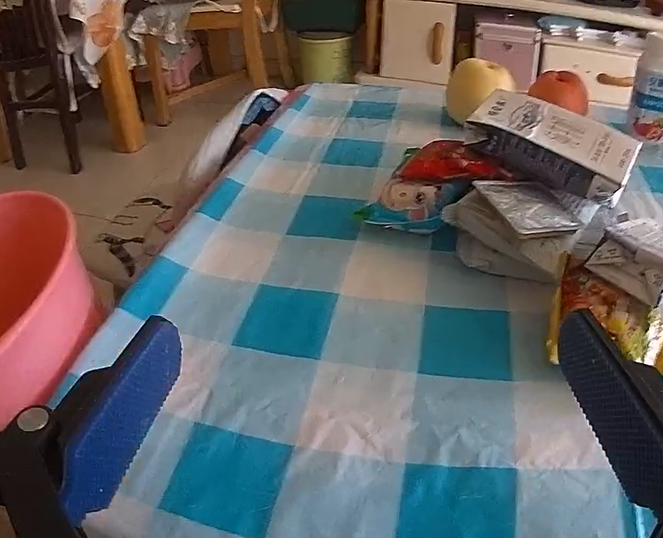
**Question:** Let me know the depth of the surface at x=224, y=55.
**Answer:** The depth is 192.2 cm.

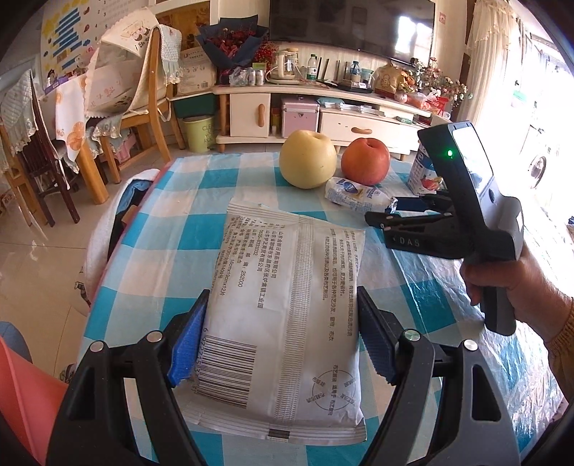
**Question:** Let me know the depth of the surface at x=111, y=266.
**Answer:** The depth is 17.8 cm.

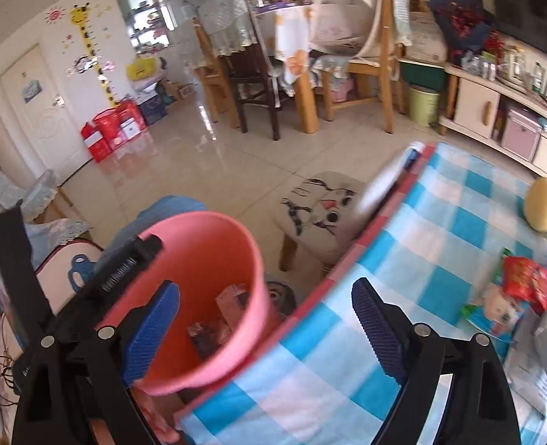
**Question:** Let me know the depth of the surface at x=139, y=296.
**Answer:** The depth is 28.4 cm.

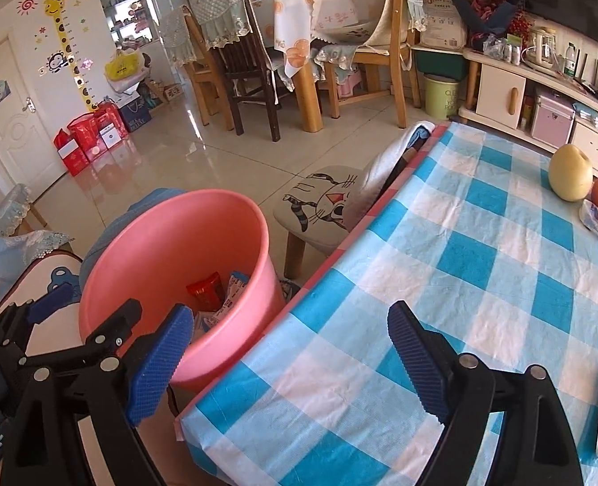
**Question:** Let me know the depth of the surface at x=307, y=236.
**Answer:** The depth is 55.8 cm.

